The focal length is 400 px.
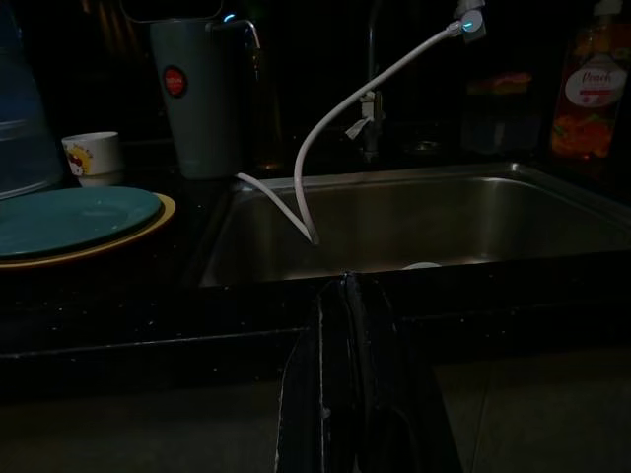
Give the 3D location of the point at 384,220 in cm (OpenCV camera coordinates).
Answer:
(12.6, -2.1, 69.1)

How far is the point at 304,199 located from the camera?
1.690 feet

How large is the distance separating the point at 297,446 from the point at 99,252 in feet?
1.167

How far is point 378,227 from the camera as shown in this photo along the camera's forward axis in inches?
27.34

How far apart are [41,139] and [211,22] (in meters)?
0.326

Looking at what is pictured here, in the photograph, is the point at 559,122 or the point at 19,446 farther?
the point at 559,122

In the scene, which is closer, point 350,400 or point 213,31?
point 350,400

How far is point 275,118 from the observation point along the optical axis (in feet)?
2.157

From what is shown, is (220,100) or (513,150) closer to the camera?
(220,100)

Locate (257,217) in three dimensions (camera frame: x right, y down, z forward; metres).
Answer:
(-0.085, -0.024, 0.634)

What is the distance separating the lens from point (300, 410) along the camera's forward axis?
0.069 meters

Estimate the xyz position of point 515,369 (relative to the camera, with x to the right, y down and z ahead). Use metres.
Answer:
(0.163, 0.109, 0.314)

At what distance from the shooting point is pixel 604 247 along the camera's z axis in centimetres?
48.1

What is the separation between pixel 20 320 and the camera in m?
0.291

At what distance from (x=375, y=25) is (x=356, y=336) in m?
0.661

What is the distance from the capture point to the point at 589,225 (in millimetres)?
506

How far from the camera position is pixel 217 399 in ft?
1.009

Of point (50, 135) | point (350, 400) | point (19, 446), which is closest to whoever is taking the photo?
point (350, 400)

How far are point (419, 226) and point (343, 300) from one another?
0.637 meters

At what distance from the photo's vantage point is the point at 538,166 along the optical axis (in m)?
0.636

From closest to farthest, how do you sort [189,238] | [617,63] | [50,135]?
[189,238]
[617,63]
[50,135]

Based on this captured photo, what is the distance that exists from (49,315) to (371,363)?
0.306 meters

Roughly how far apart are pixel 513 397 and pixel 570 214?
12.92 inches
